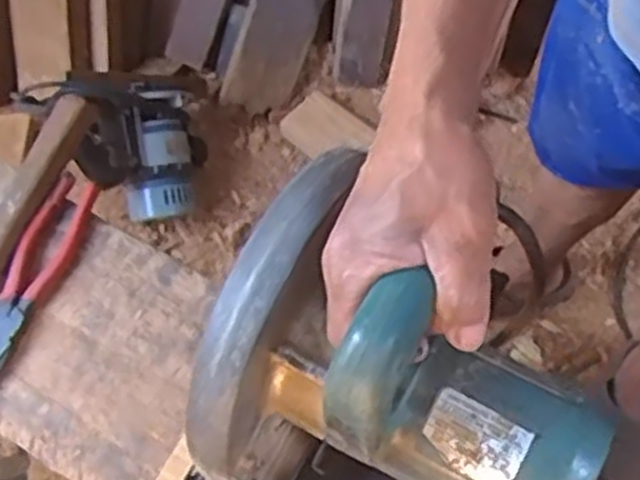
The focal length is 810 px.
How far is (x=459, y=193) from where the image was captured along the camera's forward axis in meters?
0.371

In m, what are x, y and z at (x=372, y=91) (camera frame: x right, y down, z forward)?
(0.090, -0.258, 1.407)

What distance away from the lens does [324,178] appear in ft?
1.447

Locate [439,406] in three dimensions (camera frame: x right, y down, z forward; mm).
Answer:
(63, 88, 432)

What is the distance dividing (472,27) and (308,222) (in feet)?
0.418

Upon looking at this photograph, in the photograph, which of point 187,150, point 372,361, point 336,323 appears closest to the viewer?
point 372,361

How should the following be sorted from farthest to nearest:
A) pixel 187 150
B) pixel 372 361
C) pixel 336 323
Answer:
pixel 187 150, pixel 336 323, pixel 372 361

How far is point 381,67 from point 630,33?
77.4 centimetres

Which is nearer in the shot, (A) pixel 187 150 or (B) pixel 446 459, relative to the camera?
(B) pixel 446 459

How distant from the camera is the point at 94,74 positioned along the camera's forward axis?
50.15 inches

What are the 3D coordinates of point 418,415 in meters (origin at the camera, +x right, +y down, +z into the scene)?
(0.052, 0.092, 0.432)

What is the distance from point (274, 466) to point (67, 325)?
0.707 ft

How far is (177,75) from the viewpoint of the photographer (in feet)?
4.543

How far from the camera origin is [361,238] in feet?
1.260

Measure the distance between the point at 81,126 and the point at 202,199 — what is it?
594mm

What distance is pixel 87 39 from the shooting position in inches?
50.40

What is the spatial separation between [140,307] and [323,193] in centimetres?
27.3

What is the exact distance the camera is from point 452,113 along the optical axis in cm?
38.3

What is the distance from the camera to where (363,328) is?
1.217ft

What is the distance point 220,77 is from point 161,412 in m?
0.898

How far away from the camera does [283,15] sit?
1.358 metres

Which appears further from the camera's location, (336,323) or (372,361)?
(336,323)
